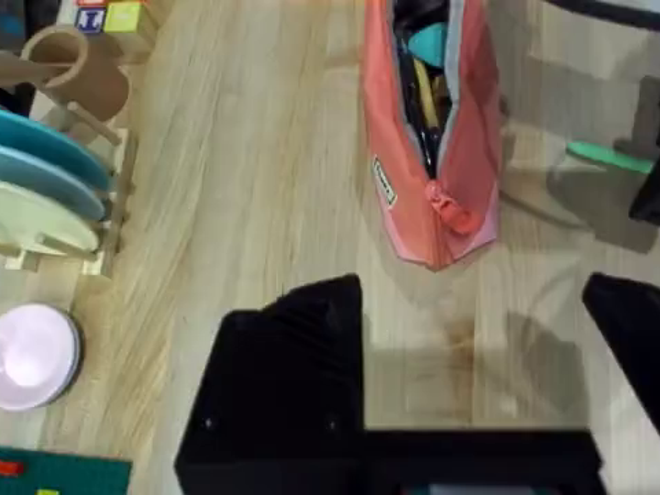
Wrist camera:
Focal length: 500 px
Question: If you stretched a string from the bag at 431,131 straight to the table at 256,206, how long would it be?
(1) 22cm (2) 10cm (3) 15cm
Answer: 3

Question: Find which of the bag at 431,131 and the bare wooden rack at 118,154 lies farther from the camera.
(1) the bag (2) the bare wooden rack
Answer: 2

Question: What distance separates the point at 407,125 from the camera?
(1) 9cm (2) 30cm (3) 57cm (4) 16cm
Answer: 2

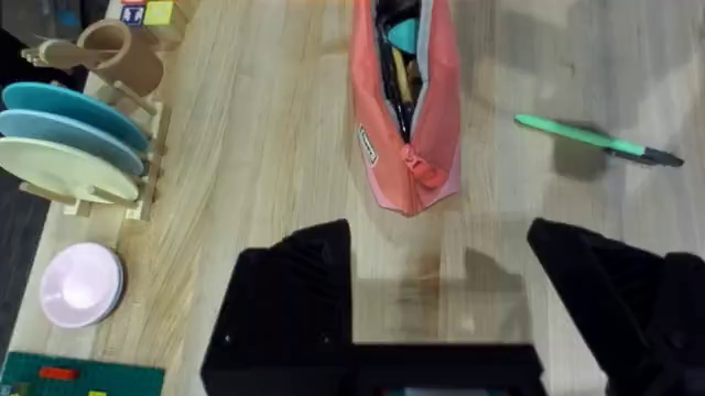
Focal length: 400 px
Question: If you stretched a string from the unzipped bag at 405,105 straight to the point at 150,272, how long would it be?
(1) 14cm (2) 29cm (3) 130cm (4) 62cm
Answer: 2

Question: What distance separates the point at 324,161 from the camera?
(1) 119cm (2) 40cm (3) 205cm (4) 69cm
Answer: 2

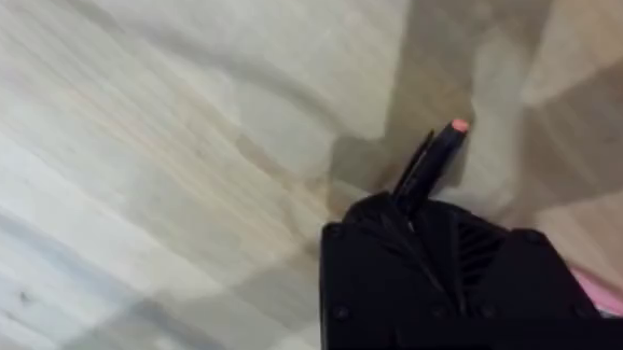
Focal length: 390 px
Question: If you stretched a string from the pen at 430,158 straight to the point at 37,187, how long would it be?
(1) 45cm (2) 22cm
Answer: 2

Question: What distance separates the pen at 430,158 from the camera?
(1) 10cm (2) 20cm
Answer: 2

